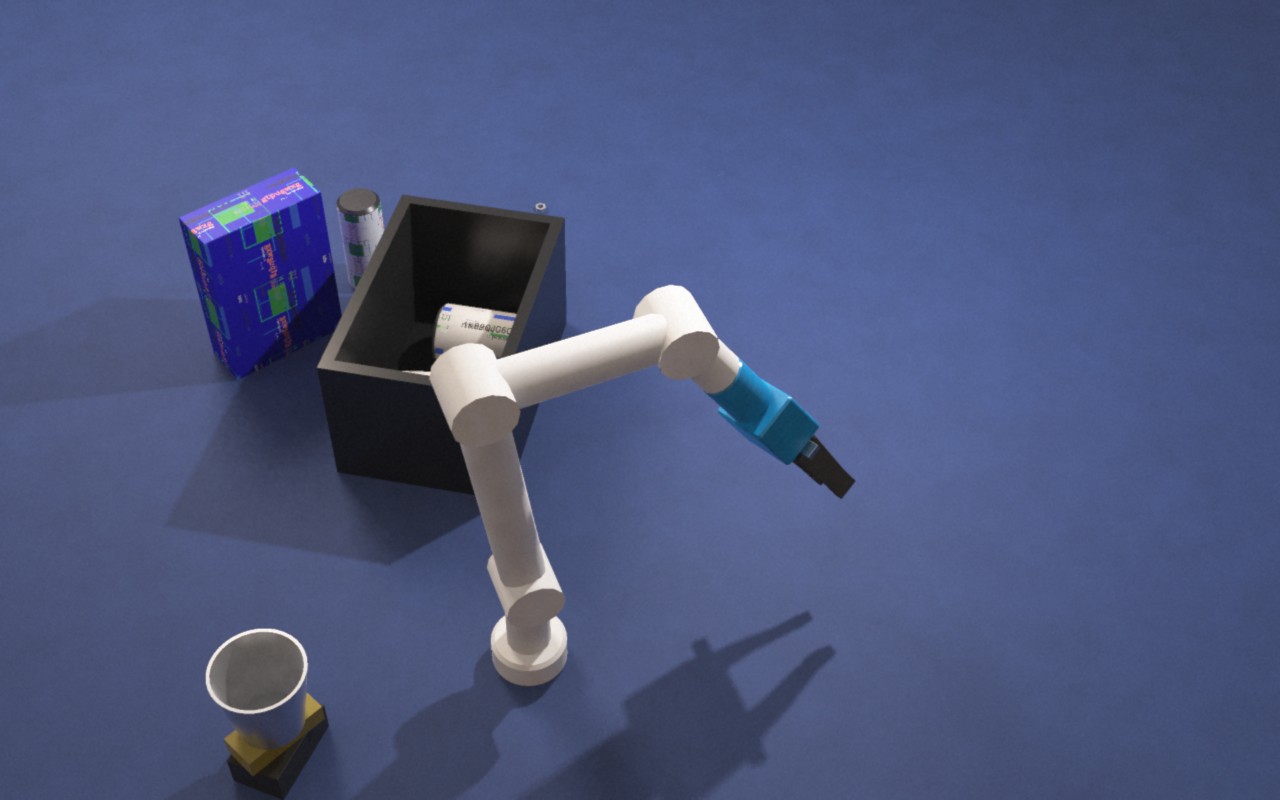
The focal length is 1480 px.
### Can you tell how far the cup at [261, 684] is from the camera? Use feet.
4.6 feet.

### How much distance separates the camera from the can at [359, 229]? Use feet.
6.0 feet.

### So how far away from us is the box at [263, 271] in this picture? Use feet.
5.6 feet.

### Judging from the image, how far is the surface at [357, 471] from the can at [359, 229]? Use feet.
1.1 feet.

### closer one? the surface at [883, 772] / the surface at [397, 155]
The surface at [883, 772].

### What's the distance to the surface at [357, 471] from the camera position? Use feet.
5.5 feet.

